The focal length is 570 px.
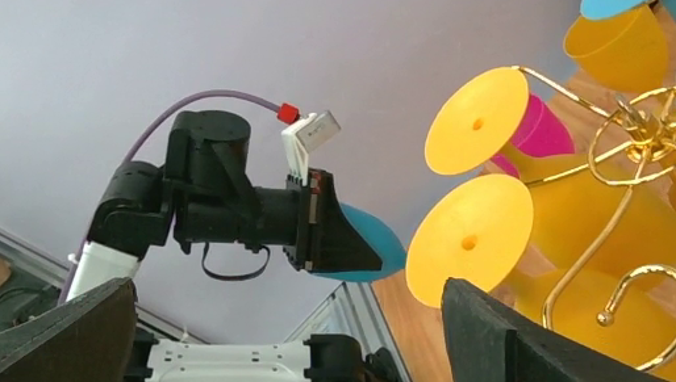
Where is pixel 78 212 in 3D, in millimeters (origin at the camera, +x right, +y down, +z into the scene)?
(-409, 33, 865)

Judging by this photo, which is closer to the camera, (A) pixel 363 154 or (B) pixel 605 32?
(B) pixel 605 32

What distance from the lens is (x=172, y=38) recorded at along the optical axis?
787 millimetres

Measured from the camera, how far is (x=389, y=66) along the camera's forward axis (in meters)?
0.865

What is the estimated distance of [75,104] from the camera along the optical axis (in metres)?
0.796

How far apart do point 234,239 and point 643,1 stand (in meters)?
0.378

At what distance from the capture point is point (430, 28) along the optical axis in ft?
2.798

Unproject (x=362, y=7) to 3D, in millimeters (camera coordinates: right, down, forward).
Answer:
(33, -262, 819)

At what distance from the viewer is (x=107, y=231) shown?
0.510 metres

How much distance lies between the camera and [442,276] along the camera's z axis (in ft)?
0.913

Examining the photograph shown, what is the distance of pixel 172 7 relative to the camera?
2.523 ft

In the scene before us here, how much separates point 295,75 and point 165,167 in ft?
1.247

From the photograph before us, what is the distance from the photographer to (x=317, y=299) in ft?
3.361

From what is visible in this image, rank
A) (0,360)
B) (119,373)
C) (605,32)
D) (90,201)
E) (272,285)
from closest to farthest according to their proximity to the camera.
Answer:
(0,360) → (119,373) → (605,32) → (90,201) → (272,285)

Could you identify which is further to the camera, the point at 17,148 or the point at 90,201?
the point at 90,201

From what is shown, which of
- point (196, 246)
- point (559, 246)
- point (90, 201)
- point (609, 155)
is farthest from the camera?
point (196, 246)

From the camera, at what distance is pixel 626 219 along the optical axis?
35.7 cm

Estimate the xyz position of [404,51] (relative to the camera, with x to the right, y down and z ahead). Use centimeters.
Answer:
(9.8, -20.8, 85.9)

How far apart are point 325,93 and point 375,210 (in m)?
0.224

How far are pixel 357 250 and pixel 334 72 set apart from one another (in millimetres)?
360

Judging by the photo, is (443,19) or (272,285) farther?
(272,285)

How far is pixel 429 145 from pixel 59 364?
29.5cm

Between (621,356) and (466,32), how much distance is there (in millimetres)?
651
